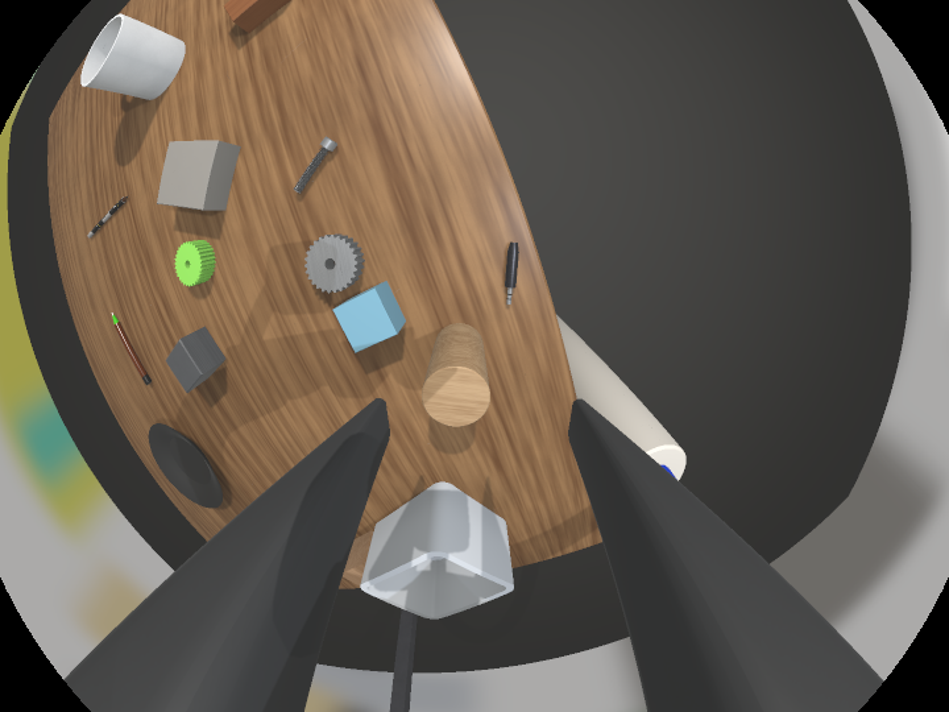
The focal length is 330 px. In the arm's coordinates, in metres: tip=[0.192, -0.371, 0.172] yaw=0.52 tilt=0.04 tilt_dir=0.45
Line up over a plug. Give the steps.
Plug: at (512, 269)
Going straight down, the gripper lands at: (471, 297)
Gap right in the picture ≈ 0.030 m
Gap up in the picture ≈ 0.023 m
Picture right, in the arm's axes = (cos(yaw), sin(yaw)) = (cos(0.52), sin(0.52)) = (0.868, 0.497)
Picture up, in the arm's axes = (-sin(yaw), cos(yaw)) = (-0.497, 0.868)
Move = gap right * picture right + gap up * picture up = 0.030 * (0.868, 0.497) + 0.023 * (-0.497, 0.868) = (0.015, 0.035) m
New position = tip + move = (0.192, -0.371) + (0.015, 0.035) = (0.207, -0.336) m
Length of the move = sqrt(0.015^2 + 0.035^2) = 0.038 m
Lined up already (within 0.02 m)? 0.038 >= 0.02, so no
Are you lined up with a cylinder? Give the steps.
Cylinder: at (456, 377)
Going straight down, the gripper lands at: (471, 297)
Gap right in the picture ≈ -0.009 m
Gap up in the picture ≈ -0.027 m
Picture right, in the arm's axes = (cos(yaw), sin(yaw)) = (cos(0.52), sin(0.52)) = (0.868, 0.497)
Picture up, in the arm's axes = (-sin(yaw), cos(yaw)) = (-0.497, 0.868)
Move = gap right * picture right + gap up * picture up = -0.009 * (0.868, 0.497) + (-0.027) * (-0.497, 0.868) = (0.006, -0.028) m
New position = tip + move = (0.192, -0.371) + (0.006, -0.028) = (0.198, -0.399) m
Length of the move = sqrt(0.006^2 + (-0.028)^2) = 0.029 m
Lined up (within 0.02 m)? 0.029 >= 0.02, so no
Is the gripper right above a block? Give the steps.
Block: at (371, 317)
Going straight down, the gripper lands at: (471, 297)
Gap right in the picture ≈ -0.071 m
Gap up in the picture ≈ -0.005 m
Picture right, in the arm's axes = (cos(yaw), sin(yaw)) = (cos(0.52), sin(0.52)) = (0.868, 0.497)
Picture up, in the arm's axes = (-sin(yaw), cos(yaw)) = (-0.497, 0.868)
Move = gap right * picture right + gap up * picture up = -0.071 * (0.868, 0.497) + (-0.005) * (-0.497, 0.868) = (-0.059, -0.040) m
New position = tip + move = (0.192, -0.371) + (-0.059, -0.040) = (0.133, -0.411) m
Length of the move = sqrt((-0.059)^2 + (-0.040)^2) = 0.071 m
Lined up (within 0.02 m)? 0.071 >= 0.02, so no
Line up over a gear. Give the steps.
Gear: at (343, 263)
Going straight down, the gripper lands at: (471, 297)
Gap right in the picture ≈ -0.095 m
Gap up in the picture ≈ 0.034 m
Picture right, in the arm's axes = (cos(yaw), sin(yaw)) = (cos(0.52), sin(0.52)) = (0.868, 0.497)
Picture up, in the arm's axes = (-sin(yaw), cos(yaw)) = (-0.497, 0.868)
Move = gap right * picture right + gap up * picture up = -0.095 * (0.868, 0.497) + 0.034 * (-0.497, 0.868) = (-0.099, -0.018) m
New position = tip + move = (0.192, -0.371) + (-0.099, -0.018) = (0.093, -0.389) m
Length of the move = sqrt((-0.099)^2 + (-0.018)^2) = 0.101 m
Lined up already (within 0.02 m)? 0.101 >= 0.02, so no
